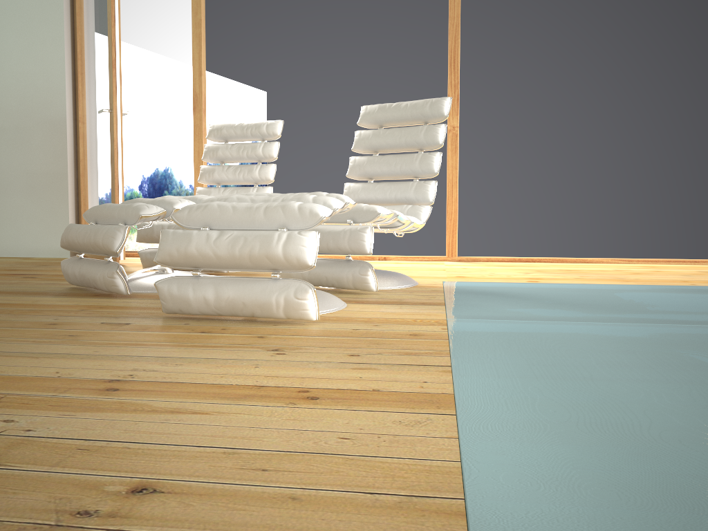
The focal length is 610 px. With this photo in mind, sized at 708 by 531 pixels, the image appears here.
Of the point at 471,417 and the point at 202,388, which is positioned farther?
the point at 202,388

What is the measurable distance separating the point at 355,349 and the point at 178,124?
991 inches

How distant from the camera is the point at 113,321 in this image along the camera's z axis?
201cm

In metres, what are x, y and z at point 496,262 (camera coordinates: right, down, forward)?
(1.01, 0.11, 4.33)

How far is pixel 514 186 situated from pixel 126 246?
2065cm

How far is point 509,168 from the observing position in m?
4.32

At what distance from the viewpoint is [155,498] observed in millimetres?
781

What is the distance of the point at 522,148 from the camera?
4296mm

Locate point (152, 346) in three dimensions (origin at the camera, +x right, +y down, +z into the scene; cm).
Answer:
(-54, 27, 165)

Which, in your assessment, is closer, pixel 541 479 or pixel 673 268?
pixel 541 479

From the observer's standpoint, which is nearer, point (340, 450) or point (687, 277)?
point (340, 450)

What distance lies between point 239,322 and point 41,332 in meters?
0.59

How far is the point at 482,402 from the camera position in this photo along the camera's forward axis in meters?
1.17

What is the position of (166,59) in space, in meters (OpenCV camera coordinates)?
(-7.45, -7.49, 24.42)

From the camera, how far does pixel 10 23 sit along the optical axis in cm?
459

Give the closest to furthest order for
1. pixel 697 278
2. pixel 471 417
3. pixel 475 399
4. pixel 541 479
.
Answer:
pixel 541 479 < pixel 471 417 < pixel 475 399 < pixel 697 278

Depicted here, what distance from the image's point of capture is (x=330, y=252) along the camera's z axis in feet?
8.96

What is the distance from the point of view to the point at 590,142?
4.24m

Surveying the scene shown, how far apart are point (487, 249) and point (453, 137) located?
83cm

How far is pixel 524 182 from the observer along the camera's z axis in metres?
4.31

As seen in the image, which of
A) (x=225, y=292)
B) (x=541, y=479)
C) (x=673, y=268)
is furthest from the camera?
(x=673, y=268)

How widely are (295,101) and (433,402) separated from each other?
3.63 m

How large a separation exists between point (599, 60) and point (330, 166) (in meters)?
2.00
